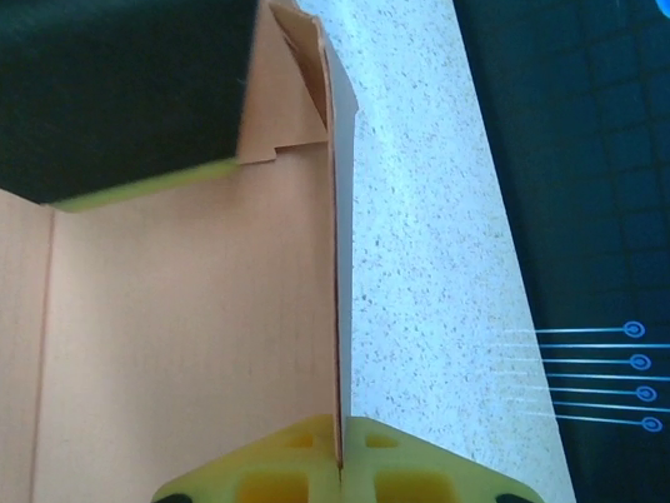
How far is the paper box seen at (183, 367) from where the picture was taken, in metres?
0.130 metres

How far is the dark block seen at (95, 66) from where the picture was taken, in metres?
0.064 metres

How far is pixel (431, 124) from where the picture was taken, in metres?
0.372 metres

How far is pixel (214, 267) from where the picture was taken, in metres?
0.128 metres

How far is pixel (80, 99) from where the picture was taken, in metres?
0.068 metres

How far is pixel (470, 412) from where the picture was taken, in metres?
0.372 metres

